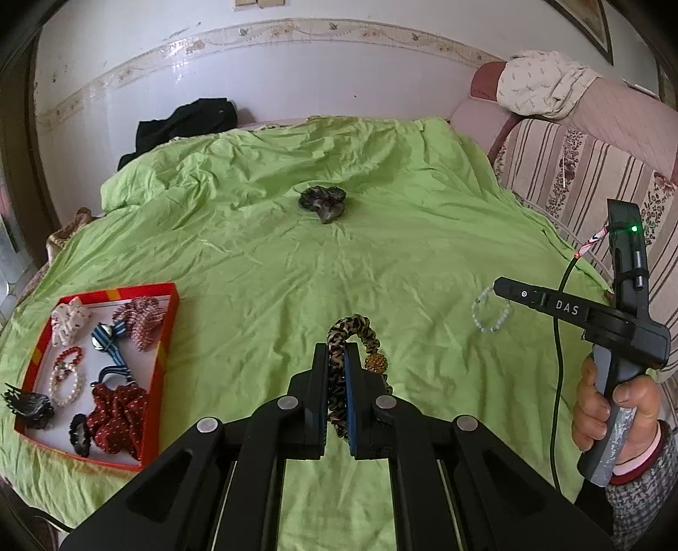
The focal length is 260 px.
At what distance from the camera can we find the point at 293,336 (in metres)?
0.302

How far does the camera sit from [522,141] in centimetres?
52.6

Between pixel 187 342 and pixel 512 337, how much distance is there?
42.6 centimetres

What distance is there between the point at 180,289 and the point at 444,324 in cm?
39.2

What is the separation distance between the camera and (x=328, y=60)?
645mm

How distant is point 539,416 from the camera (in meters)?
0.196

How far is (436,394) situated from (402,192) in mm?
499

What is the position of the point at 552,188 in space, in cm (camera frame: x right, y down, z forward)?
(55.4, -24.6, 46.7)

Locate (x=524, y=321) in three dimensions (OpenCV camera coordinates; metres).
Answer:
(0.277, 0.055, 0.311)

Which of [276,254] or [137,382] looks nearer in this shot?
[137,382]

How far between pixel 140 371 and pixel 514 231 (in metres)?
0.721

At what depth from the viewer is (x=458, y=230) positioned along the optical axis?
1.651ft

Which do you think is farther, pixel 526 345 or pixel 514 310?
pixel 514 310

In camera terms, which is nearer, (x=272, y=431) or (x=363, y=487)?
(x=272, y=431)

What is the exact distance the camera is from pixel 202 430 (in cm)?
6.4

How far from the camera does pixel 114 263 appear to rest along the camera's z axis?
1.296 feet

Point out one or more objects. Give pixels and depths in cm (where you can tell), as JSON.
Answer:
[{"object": "red box", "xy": [163, 360], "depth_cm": 24.7}, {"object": "dark grey-green crumpled scrunchie", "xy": [323, 202], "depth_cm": 50.3}, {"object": "bracelet", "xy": [492, 310]}, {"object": "gold glittery ball", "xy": [376, 363]}, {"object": "black garment", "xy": [182, 123], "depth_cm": 56.6}]

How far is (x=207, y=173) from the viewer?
1.761 feet
